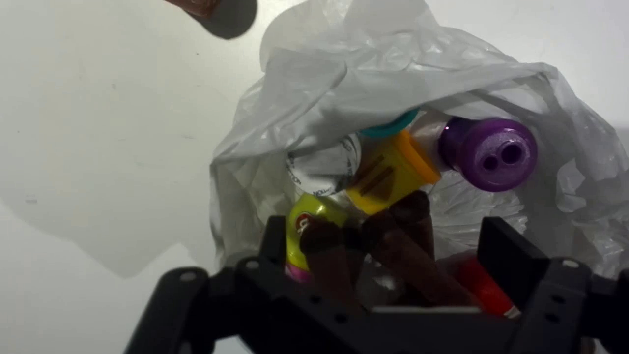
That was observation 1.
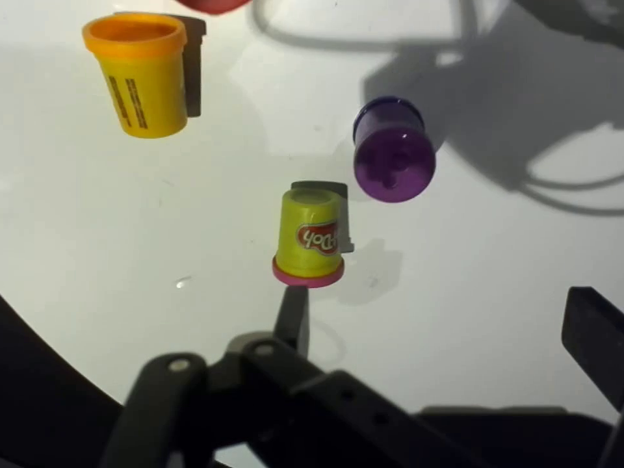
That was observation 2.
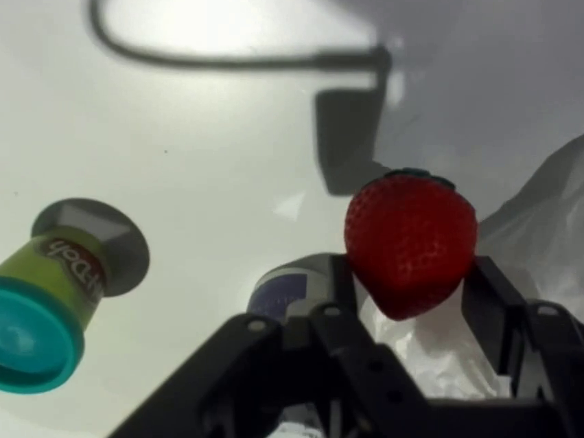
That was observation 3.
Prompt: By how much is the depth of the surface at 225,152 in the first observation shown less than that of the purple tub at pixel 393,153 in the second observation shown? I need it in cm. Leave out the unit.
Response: 9

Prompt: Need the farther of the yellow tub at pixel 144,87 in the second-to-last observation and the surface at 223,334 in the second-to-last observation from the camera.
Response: surface at 223,334 in the second-to-last observation

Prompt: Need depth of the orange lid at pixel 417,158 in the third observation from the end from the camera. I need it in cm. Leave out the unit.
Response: 23

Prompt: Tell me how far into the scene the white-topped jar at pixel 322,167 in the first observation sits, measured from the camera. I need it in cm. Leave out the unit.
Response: 20

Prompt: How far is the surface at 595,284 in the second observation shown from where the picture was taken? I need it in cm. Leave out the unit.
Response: 36

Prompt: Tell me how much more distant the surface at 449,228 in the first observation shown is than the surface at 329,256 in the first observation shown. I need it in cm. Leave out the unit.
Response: 6

